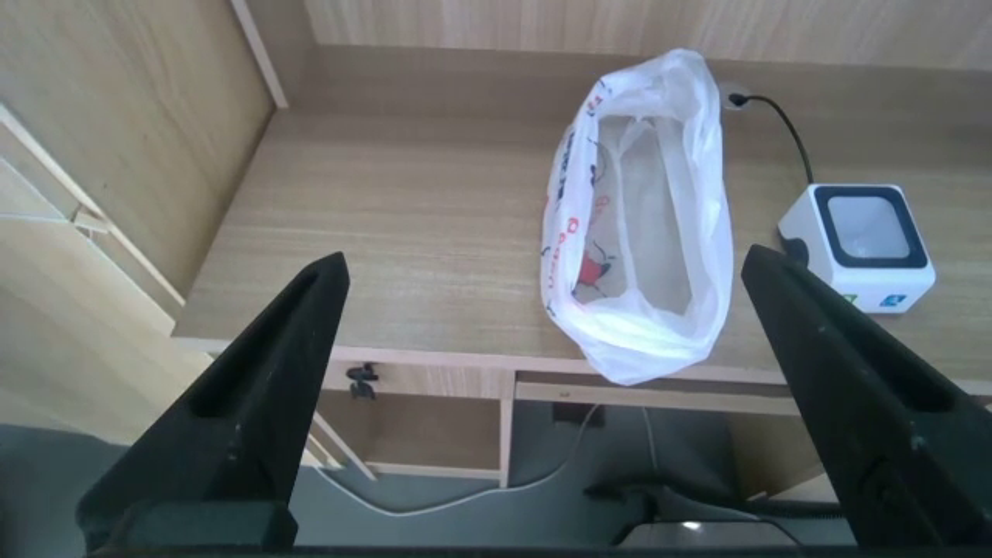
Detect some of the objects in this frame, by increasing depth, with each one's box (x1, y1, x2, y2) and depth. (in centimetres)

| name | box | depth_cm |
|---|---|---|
| white scanner box | [778, 184, 936, 313] | 46.2 |
| white plastic bag | [541, 50, 733, 384] | 51.3 |

